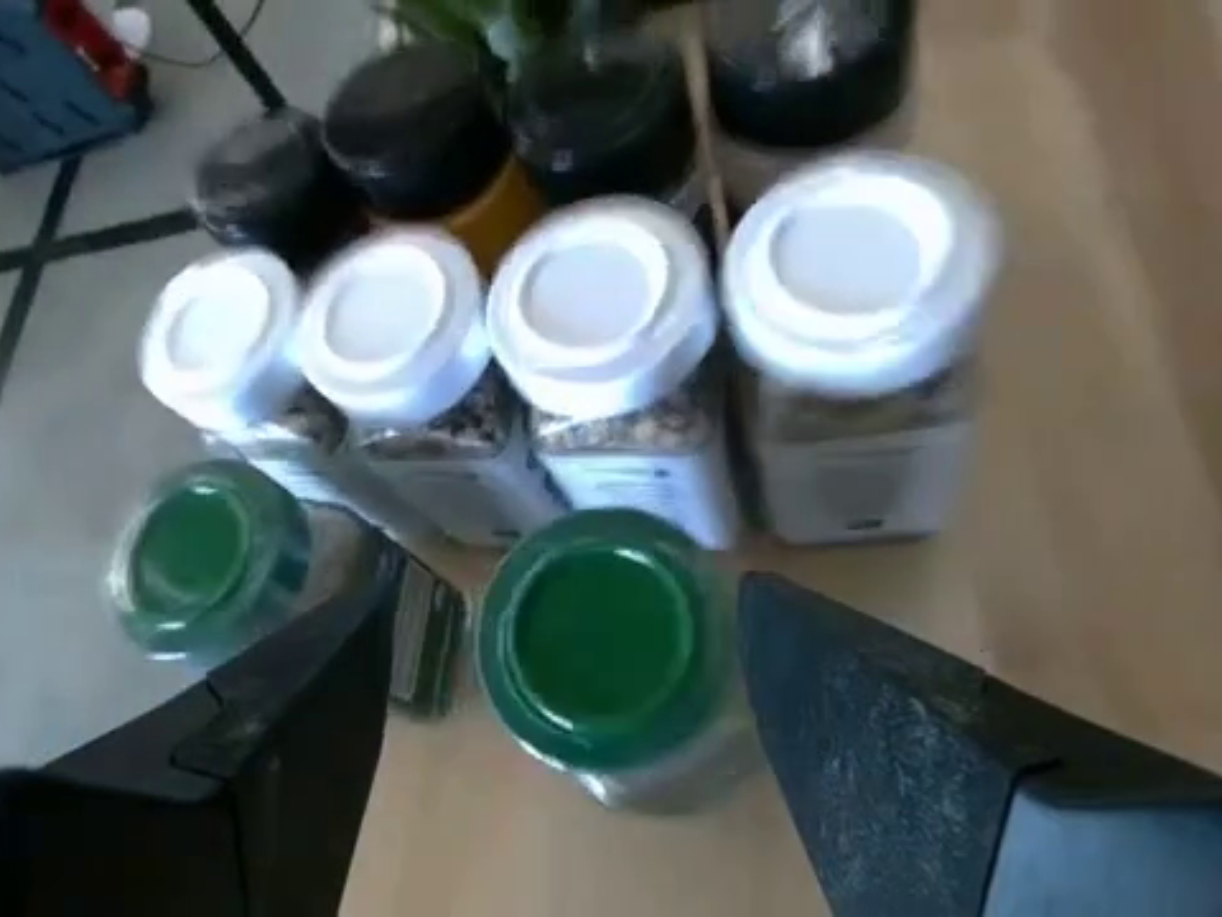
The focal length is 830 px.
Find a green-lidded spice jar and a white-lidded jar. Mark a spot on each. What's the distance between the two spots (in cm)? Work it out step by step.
Green-lidded spice jar: pixel (232, 559), depth ≈ 16.9 cm
White-lidded jar: pixel (861, 258), depth ≈ 14.3 cm
Difference in the image plane ≈ 13.0 cm
Depth difference = 16.9 − 14.3 = 2.6 cm
Total distance = √(difference in the image plane² + depth difference²) = √(13.0² + 2.6²) = 13.3 cm
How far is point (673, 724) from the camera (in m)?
0.128
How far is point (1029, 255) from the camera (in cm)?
29.1
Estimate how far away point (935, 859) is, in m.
0.066
